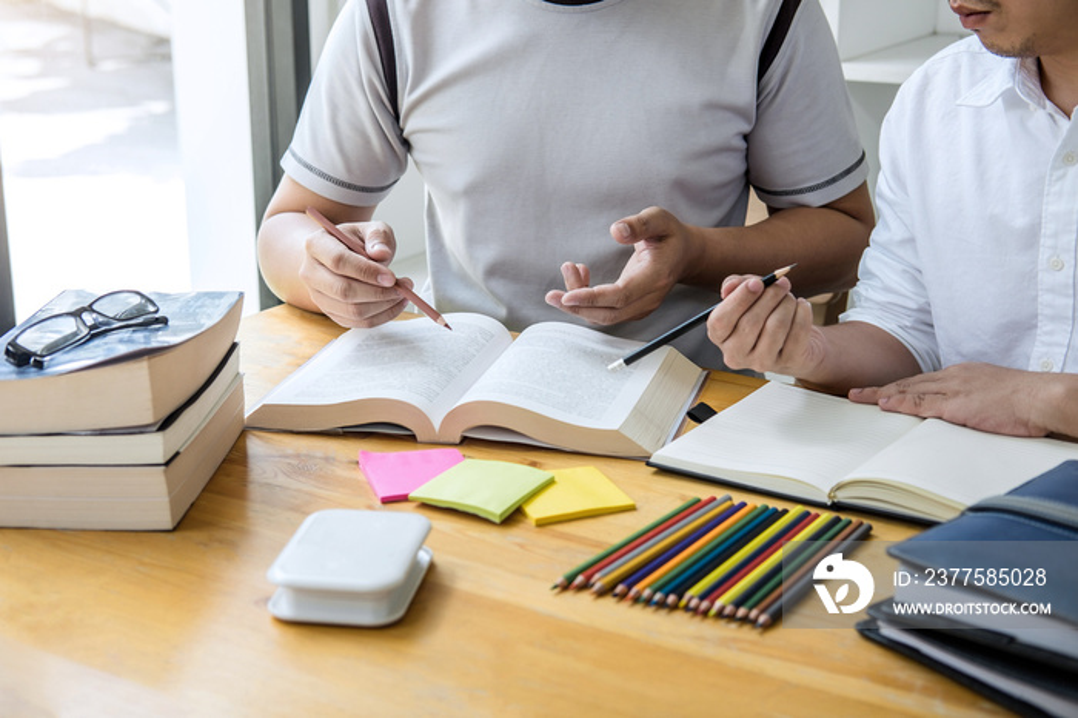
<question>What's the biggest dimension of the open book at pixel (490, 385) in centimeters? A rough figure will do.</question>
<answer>Somewhere around 30 centimetres.</answer>
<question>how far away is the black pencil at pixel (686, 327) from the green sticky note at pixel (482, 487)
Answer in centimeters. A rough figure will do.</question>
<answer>My estimate is 23 centimetres.</answer>
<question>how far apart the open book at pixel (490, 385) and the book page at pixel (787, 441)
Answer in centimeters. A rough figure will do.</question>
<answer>Straight line: 21 centimetres.</answer>
